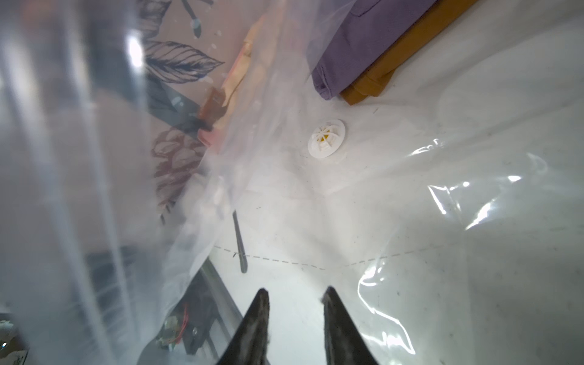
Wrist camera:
- how far away is the spot at [506, 314] from the camera in this shot
Answer in centimeters. Leave out the unit.
= 12.7
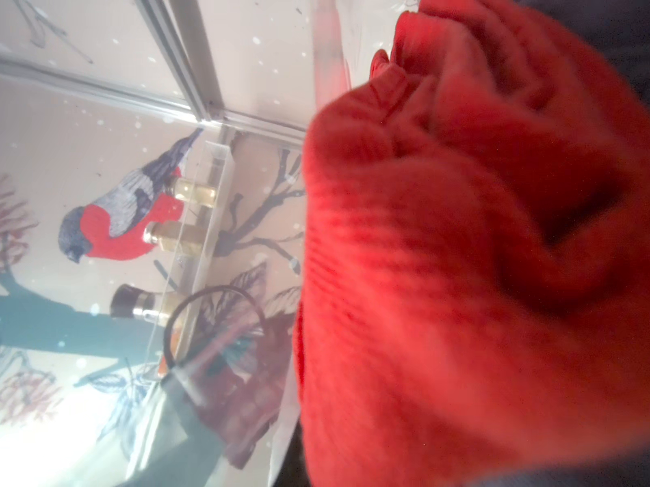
- how far away is the spot at [92, 452] from the camera in this shot
Answer in centimeters. Leave out the unit.
= 58.3
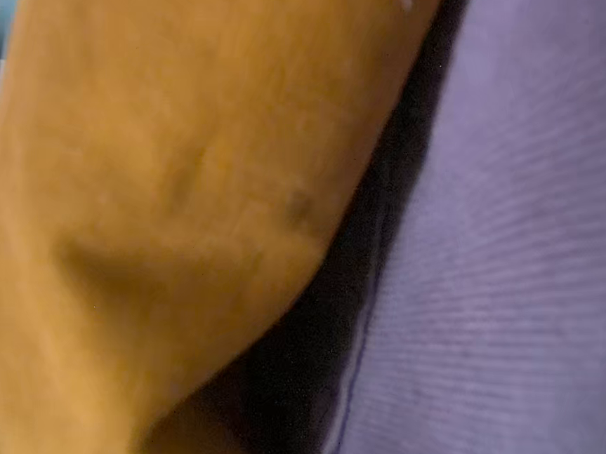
- how far away is the spot at [51, 311] from the camera in this shot
Answer in centimeters. Leave out the unit.
= 6.9
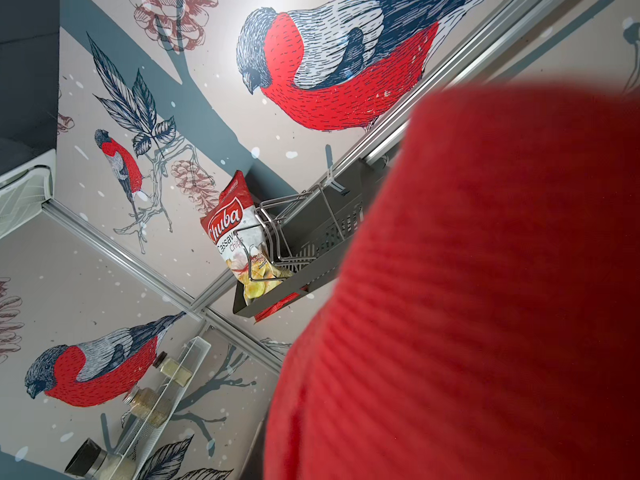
- how far away is the spot at [610, 27] from the camera in this shot
Answer in centimeters. Leave out the unit.
= 32.2
